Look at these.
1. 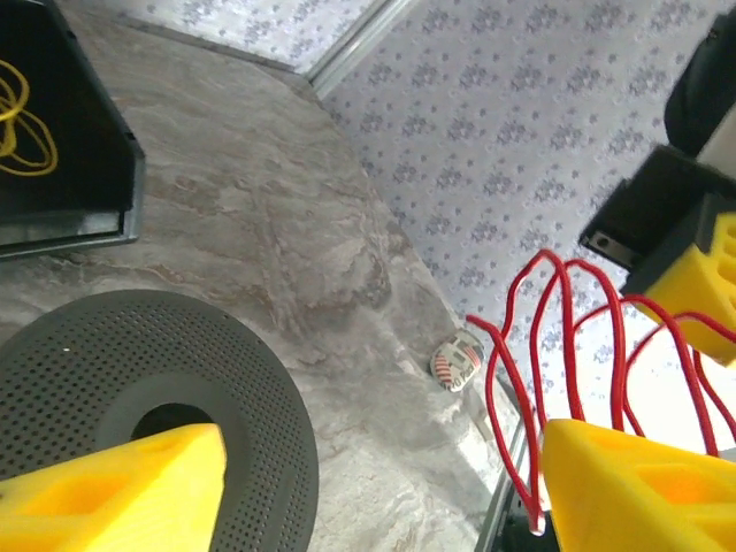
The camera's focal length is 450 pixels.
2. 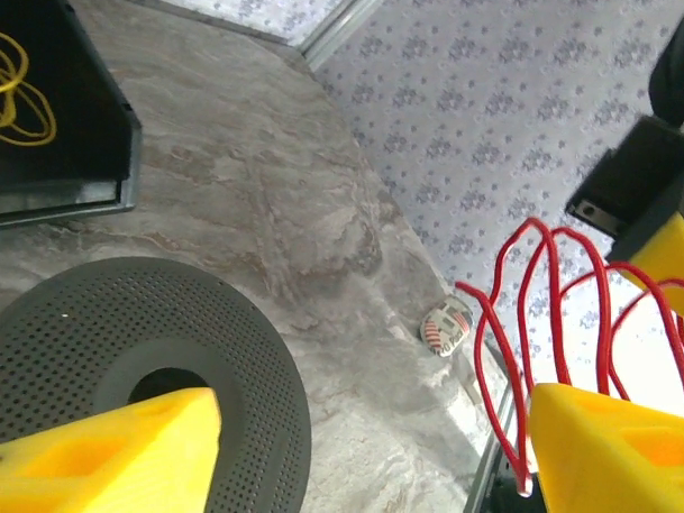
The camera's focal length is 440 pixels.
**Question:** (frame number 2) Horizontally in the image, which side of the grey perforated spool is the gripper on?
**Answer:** Right.

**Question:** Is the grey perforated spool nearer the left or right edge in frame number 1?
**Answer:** Left.

